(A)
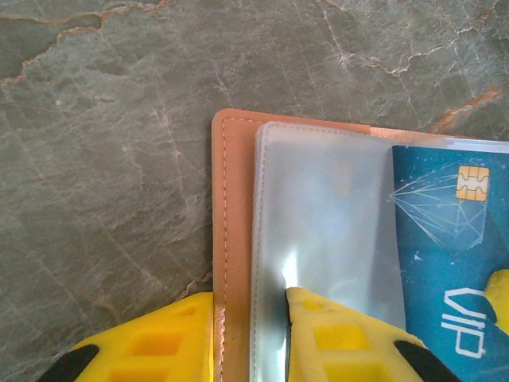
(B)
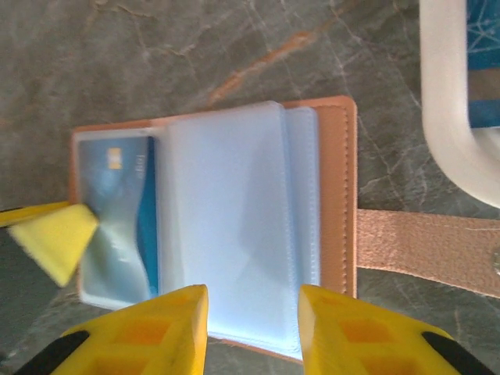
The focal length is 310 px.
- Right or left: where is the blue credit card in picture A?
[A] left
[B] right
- [B]
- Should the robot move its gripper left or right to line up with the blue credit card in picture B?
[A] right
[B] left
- [B]
